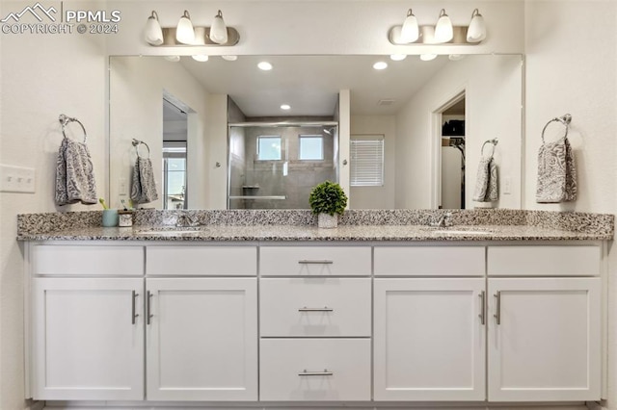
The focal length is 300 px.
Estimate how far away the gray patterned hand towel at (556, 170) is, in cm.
150.8
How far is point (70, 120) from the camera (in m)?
1.581
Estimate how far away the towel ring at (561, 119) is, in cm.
157.0
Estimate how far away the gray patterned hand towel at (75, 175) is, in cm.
152.1
